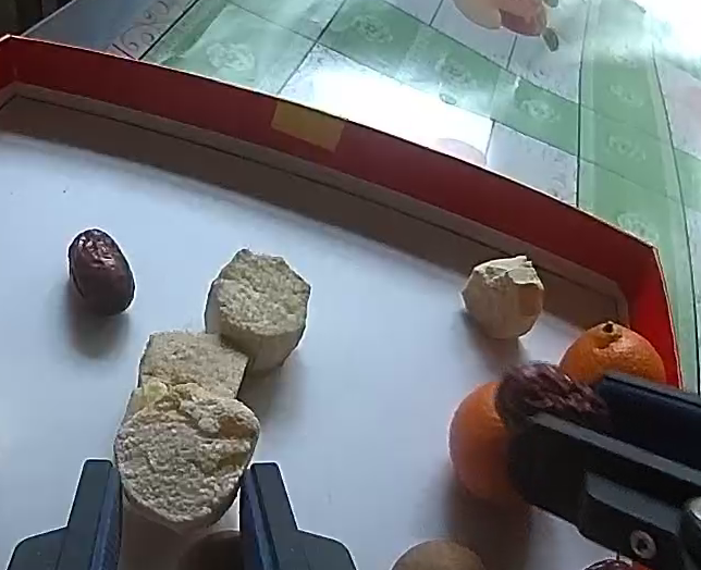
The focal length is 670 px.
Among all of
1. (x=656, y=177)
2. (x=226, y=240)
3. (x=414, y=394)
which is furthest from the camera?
(x=656, y=177)

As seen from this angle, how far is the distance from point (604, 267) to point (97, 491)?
0.197m

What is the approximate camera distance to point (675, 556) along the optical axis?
9.3 cm

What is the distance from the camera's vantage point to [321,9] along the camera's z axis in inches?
13.15

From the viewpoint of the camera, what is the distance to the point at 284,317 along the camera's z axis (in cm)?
16.9

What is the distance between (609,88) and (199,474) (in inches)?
14.17

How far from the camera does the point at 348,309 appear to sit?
202 millimetres

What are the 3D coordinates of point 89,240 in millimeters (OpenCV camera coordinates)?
(-71, -13, 175)

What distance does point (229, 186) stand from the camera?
0.229 m

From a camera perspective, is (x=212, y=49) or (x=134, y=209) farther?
(x=212, y=49)

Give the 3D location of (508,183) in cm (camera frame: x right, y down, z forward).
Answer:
(5.6, -3.5, 22.9)

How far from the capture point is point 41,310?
0.575 feet

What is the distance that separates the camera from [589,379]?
177 mm

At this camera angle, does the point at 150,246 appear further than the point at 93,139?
No

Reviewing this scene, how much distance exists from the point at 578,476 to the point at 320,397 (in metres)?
0.078

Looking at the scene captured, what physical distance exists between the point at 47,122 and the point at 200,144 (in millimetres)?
60

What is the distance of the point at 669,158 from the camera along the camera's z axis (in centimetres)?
34.3
